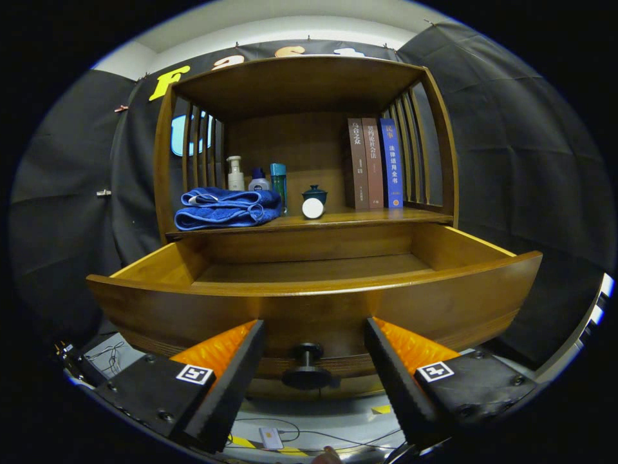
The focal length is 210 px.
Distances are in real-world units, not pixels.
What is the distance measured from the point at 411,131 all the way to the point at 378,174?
16.1 centimetres

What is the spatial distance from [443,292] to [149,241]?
1382 mm

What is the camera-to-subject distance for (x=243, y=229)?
0.32 meters

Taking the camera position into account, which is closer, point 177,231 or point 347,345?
point 347,345

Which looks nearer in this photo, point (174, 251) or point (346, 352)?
point (346, 352)

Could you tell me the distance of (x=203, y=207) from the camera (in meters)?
0.34

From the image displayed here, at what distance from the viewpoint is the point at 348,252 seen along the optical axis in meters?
0.45

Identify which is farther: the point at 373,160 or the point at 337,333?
the point at 373,160

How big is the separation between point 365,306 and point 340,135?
0.63m

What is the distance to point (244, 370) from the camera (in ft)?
0.27

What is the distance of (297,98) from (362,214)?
1.367 ft

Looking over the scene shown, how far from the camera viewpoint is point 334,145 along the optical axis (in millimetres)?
617

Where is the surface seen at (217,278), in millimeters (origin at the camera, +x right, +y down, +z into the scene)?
(-187, 107, 391)

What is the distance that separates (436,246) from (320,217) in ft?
0.76

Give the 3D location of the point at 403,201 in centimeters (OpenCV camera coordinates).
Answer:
(24.9, -9.5, 51.3)

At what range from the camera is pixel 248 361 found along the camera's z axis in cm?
9.2

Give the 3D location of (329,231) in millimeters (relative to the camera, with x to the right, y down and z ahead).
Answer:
(42, -2, 440)

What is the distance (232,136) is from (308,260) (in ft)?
1.75

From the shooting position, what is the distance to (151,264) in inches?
10.23

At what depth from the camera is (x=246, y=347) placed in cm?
9.6

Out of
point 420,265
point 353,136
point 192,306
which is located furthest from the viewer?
point 353,136

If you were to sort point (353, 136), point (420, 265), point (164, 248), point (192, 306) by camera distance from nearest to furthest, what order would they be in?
point (192, 306)
point (164, 248)
point (420, 265)
point (353, 136)

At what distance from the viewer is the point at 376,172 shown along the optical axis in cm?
47.7
